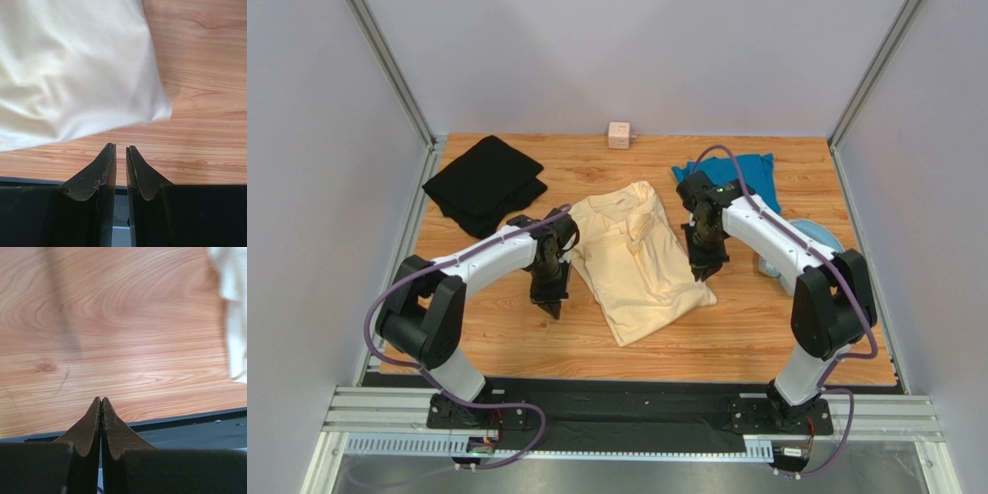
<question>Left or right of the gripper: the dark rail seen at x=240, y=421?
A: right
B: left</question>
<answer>A</answer>
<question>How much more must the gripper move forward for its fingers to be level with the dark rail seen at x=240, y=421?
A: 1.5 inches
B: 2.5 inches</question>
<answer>B</answer>
